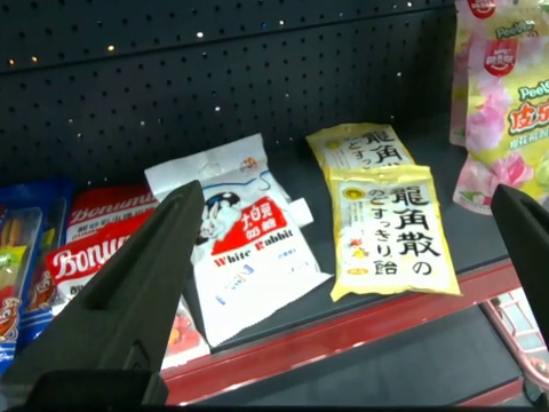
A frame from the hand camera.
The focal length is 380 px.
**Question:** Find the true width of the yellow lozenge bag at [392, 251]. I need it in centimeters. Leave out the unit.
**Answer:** 12.1

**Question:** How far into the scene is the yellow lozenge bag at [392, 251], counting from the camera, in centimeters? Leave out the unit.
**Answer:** 40.3

